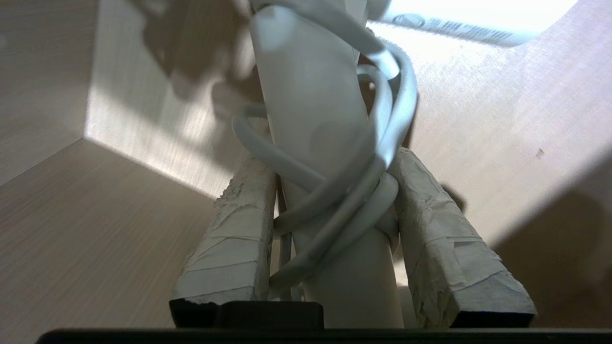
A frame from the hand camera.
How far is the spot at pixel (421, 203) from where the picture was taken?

9.2 cm.

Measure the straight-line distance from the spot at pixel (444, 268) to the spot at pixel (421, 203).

2.3 cm.

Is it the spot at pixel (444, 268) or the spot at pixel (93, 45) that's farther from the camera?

The spot at pixel (93, 45).

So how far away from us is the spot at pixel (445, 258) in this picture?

7.6 cm.

